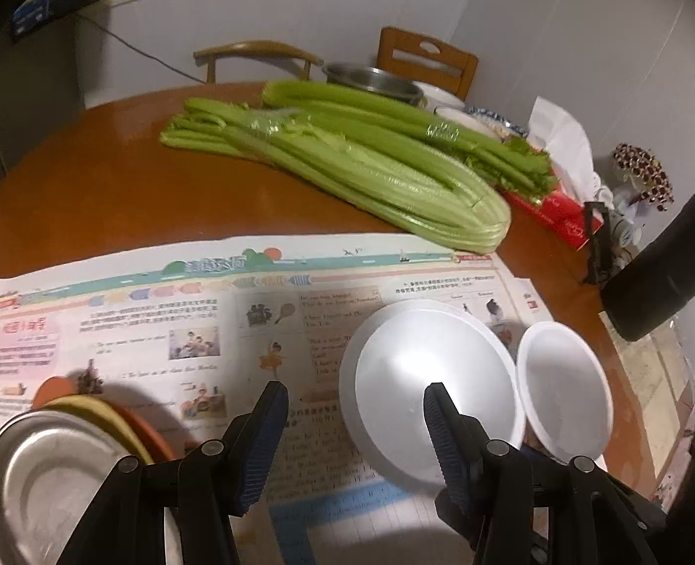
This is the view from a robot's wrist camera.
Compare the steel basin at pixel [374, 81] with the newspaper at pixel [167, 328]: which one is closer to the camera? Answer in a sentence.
The steel basin at pixel [374, 81] and the newspaper at pixel [167, 328] differ in depth, and the closer of them is the newspaper.
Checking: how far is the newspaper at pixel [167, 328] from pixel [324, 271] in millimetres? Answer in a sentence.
Pixel [324, 271] lies at a distance from the newspaper at pixel [167, 328] of about 122 mm.
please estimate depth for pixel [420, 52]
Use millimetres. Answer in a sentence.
Seen from the camera, pixel [420, 52] lies at a depth of 871 mm.
